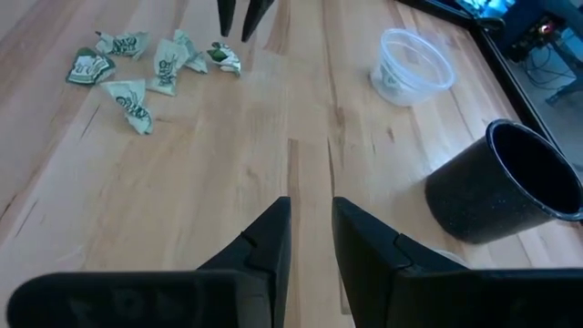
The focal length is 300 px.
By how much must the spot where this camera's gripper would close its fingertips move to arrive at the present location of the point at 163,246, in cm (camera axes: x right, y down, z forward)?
(-9.7, 3.9, 9.3)

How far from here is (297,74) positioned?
35.1 cm

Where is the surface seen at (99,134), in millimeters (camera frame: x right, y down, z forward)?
(-148, -22, 229)

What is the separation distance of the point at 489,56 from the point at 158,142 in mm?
619

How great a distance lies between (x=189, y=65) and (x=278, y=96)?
9.5 centimetres

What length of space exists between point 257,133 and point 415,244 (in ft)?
0.743

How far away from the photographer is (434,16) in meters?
0.601

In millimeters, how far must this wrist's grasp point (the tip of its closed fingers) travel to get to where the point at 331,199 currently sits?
164

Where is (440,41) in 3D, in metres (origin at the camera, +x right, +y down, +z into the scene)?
(0.278, -0.225, 0.544)

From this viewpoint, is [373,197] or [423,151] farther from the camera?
[423,151]

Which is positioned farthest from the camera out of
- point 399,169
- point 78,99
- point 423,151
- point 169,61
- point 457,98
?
point 457,98

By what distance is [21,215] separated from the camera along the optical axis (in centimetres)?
18.4

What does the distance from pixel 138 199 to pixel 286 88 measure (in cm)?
19.2

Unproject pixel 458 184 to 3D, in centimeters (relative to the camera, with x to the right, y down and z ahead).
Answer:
(15.9, 2.0, 27.8)

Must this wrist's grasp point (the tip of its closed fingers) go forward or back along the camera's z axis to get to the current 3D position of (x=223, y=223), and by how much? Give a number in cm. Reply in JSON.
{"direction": "forward", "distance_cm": 11.6}

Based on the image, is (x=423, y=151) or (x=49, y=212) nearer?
(x=49, y=212)

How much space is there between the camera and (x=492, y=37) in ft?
2.017

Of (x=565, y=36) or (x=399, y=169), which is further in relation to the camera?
(x=565, y=36)

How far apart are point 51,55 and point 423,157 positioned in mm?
384

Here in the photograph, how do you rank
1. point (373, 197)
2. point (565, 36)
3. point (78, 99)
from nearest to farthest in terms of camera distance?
point (78, 99)
point (373, 197)
point (565, 36)

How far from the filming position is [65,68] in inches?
9.84

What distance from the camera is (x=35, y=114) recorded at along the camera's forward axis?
22.1 cm

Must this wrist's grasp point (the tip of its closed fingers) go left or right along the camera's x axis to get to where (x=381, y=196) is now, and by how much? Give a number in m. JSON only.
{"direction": "right", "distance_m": 0.080}

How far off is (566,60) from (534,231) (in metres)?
3.472

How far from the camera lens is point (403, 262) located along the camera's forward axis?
0.061 m

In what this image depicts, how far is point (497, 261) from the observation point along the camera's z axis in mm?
299

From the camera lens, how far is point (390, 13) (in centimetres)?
53.7
